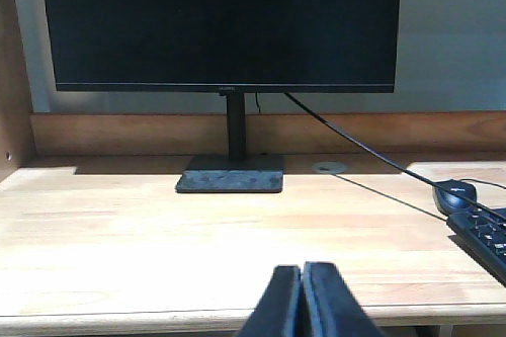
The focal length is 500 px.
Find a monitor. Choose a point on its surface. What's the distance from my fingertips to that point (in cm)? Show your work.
Where the fingertips would meet: at (305, 299), depth ≈ 12.0 cm
Monitor: at (224, 19), depth ≈ 78.8 cm
Ahead = object depth − fingertip depth = 78.8 − 12.0 = 66.8 cm
Right of the fingertips ≈ -12.8 cm
Down from the fingertips ≈ -27.5 cm
Distance = √(ahead² + right² + down²) = √(66.8² + (-12.8)² + (-27.5)²) = 73.4 cm
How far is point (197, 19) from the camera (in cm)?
78.5
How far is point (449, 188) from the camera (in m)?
0.749
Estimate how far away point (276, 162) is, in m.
0.941
